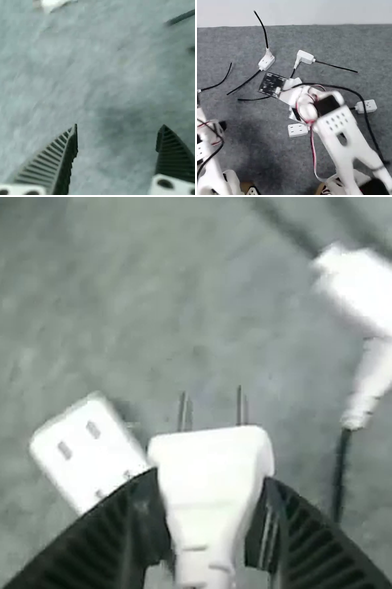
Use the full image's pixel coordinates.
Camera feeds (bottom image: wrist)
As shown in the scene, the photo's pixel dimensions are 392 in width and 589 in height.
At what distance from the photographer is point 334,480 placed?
0.25 meters

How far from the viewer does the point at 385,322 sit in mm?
228

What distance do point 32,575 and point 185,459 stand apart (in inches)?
1.73

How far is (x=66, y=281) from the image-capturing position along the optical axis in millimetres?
225

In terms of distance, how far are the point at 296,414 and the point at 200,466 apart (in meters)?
0.12

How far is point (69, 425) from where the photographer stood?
225 mm

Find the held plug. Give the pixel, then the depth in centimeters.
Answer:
[211, 467], 13.0 centimeters

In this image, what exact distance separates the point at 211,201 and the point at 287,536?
160mm

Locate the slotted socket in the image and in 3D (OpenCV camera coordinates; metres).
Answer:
(88, 445), at (-0.040, 0.019, 0.226)

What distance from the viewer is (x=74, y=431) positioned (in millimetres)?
225

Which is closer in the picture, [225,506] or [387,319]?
[225,506]

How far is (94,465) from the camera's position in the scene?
8.87 inches

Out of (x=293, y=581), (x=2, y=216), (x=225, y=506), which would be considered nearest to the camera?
(x=293, y=581)

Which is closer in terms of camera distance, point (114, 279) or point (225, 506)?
point (225, 506)

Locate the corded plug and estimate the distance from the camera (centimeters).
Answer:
(384, 308), 22.8 centimeters

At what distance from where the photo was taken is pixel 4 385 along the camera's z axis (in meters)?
0.22

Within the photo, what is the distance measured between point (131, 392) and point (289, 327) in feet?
0.23

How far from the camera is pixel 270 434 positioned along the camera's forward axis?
24.3 cm

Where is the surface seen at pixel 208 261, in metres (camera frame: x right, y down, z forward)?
(0.005, -0.052, 0.236)

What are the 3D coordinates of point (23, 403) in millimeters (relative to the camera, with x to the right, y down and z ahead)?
(-62, 4, 223)
